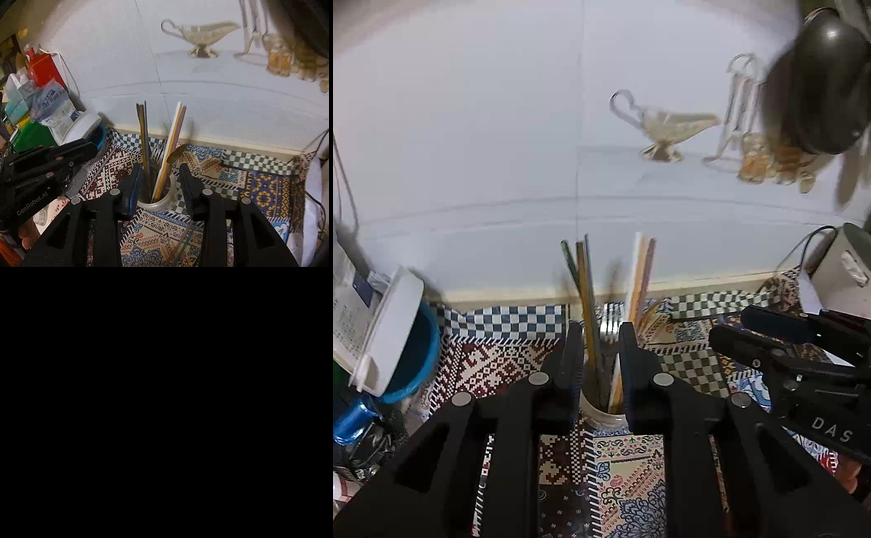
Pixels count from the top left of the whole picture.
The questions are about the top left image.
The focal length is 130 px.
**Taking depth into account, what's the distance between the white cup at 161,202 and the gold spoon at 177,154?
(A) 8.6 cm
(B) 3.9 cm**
A

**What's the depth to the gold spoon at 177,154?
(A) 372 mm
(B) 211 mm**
B

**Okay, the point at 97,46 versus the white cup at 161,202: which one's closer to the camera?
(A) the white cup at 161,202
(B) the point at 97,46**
A

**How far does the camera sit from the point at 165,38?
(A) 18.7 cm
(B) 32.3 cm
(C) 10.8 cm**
A

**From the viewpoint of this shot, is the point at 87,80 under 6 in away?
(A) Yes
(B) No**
B

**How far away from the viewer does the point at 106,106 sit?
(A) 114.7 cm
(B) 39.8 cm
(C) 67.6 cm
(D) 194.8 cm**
B

